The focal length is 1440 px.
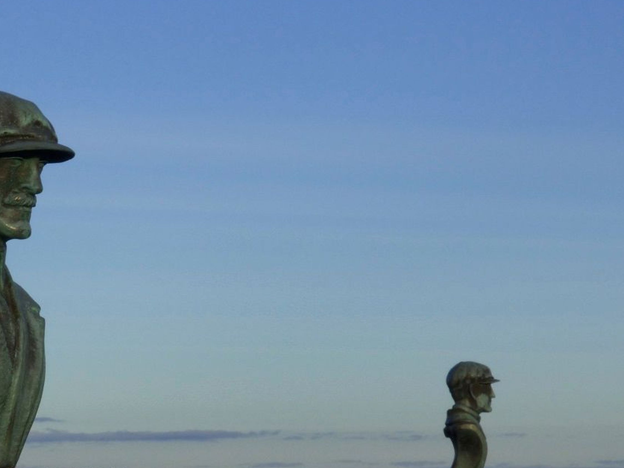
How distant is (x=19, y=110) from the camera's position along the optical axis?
7.17 metres

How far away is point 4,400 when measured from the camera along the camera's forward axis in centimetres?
698

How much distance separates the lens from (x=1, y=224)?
7.06m

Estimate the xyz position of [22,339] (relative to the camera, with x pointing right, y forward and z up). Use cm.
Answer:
(-145, 715, -53)

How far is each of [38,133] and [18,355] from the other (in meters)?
1.12

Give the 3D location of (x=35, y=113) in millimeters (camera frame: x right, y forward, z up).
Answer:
(-1398, 7248, 612)

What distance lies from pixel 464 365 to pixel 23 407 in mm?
8512

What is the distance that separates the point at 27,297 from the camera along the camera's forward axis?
7.44 m

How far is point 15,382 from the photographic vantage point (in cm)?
702

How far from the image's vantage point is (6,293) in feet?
23.9

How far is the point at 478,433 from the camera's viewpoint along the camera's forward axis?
1472cm

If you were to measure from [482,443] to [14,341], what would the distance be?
840cm

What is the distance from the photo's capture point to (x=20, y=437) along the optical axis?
7086 mm

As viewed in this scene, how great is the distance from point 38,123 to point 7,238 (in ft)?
1.98

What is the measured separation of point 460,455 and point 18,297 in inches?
325

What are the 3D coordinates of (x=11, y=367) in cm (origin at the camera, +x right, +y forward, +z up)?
(-148, 703, -66)

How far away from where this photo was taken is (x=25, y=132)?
7160 millimetres
